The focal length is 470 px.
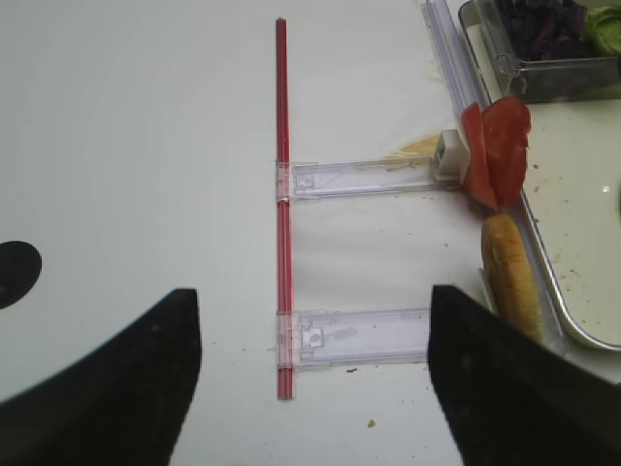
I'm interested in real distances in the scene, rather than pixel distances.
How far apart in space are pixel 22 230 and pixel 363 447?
12.46 inches

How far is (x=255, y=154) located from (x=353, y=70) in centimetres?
14.0

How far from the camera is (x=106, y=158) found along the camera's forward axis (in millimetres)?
433

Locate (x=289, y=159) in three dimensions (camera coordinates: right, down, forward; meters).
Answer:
(-0.020, -0.045, 0.421)

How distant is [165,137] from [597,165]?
1.235 feet

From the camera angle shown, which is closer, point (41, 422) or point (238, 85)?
point (41, 422)

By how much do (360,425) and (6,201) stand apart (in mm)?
346

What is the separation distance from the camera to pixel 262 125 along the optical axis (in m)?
0.445

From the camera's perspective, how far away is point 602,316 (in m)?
0.328

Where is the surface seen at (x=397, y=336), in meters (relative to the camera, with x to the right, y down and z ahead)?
(0.059, 0.087, 0.330)

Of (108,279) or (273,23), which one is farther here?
(273,23)

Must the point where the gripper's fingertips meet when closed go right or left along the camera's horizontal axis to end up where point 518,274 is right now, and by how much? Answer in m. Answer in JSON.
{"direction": "right", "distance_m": 0.109}

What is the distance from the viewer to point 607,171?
1.288 ft

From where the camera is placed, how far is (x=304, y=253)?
36.9 cm

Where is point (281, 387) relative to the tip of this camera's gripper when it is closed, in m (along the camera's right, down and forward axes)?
(-0.021, 0.089, 0.195)

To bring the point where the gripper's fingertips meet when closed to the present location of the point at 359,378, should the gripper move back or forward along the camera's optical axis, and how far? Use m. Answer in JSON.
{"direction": "forward", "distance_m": 0.196}

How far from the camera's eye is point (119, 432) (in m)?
0.075

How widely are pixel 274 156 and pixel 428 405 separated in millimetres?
235

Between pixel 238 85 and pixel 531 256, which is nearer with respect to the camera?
pixel 531 256

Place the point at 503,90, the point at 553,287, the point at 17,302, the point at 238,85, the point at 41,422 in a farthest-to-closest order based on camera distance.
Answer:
the point at 238,85 → the point at 503,90 → the point at 17,302 → the point at 553,287 → the point at 41,422

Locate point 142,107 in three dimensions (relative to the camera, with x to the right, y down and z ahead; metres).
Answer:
(-0.166, -0.101, 0.467)

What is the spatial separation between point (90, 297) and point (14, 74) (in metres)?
0.292

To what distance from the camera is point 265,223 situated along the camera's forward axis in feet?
1.268

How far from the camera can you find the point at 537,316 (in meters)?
0.252

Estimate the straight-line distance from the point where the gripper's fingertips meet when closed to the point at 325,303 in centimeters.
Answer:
22.9

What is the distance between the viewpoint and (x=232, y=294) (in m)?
0.354

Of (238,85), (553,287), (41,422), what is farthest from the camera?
(238,85)
